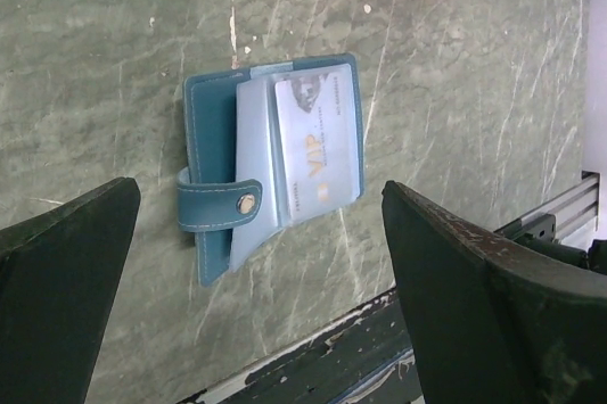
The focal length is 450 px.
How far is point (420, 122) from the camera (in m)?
0.38
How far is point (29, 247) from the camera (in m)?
0.09
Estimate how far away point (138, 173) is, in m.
0.22
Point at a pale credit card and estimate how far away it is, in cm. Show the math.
Location: (314, 99)
Opposite edges: (311, 69), (327, 212)
Size in the image = sqrt((327 - 311)^2 + (212 - 69)^2) = 144 px
Actual size: about 9.3 cm
Distance from the camera = focal length * actual size / size in the image = 450 * 9.3 / 144 = 29.1 cm
